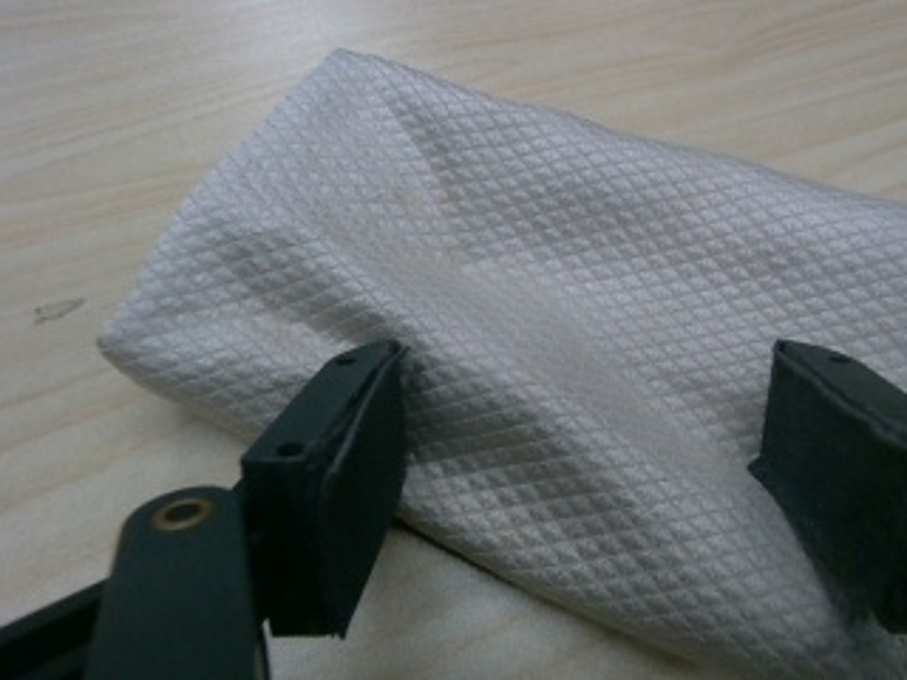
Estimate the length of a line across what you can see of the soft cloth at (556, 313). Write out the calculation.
Physical span ≈ 7.7 cm
Opposite edges: (490, 567), (605, 132)
Span in pixels = √((605 − 490)² + (567 − 132)²) = 450 px
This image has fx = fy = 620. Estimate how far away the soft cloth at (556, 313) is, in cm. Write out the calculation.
Depth = focal length × physical span / span in pixels = 620 × 7.7 / 450 = 10.6 cm
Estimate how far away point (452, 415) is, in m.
0.090
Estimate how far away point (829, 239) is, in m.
0.101
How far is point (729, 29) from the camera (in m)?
0.177
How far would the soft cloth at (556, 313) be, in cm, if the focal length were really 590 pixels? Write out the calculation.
Depth = focal length × physical span / span in pixels = 590 × 7.7 / 450 = 10.1 cm
